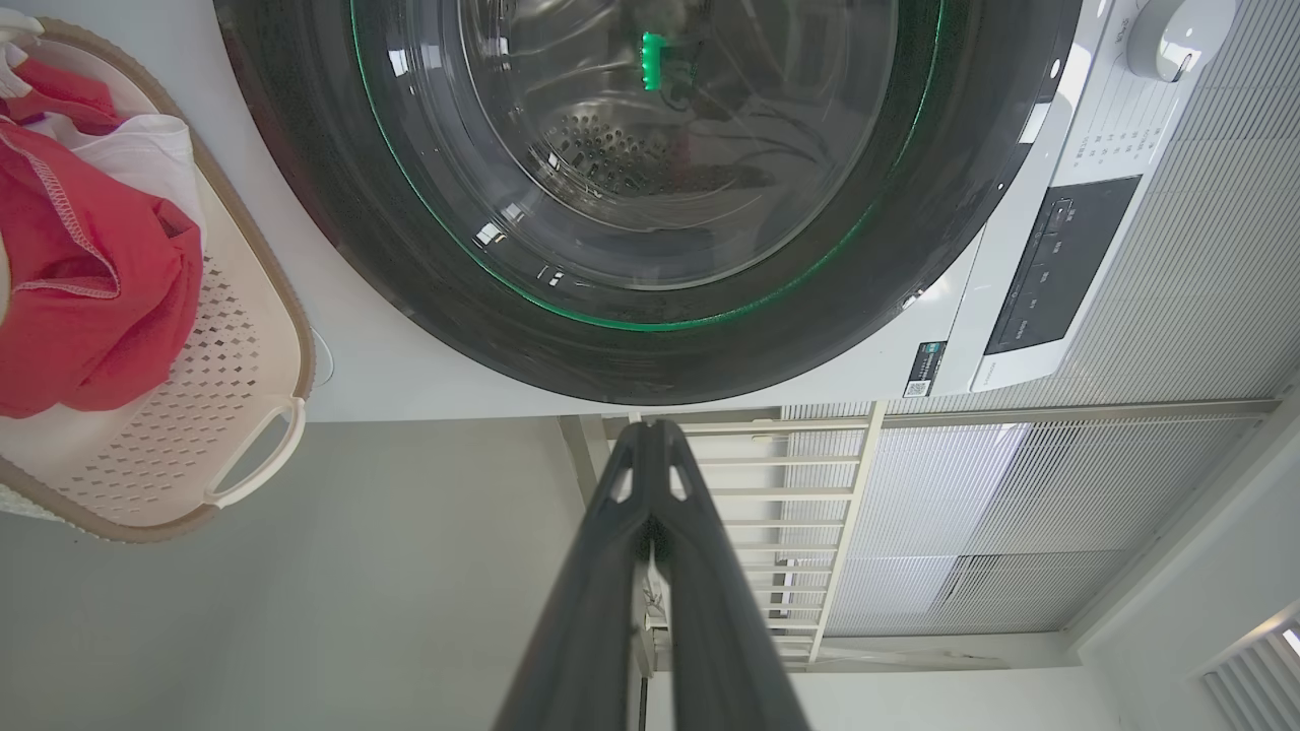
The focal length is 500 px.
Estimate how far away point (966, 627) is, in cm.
253.1
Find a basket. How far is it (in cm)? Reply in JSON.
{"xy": [119, 470], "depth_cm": 36.9}
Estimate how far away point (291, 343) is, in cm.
45.3
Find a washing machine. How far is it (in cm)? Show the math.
Pixel: (670, 204)
Edges: (306, 209), (1134, 209)
Size in the image = 1134 - 306 = 828 px
Real size ~ 67.9 cm
Depth = focal length * real size / size in the image = 500 * 67.9 / 828 = 41.0 cm
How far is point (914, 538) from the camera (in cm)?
213.0
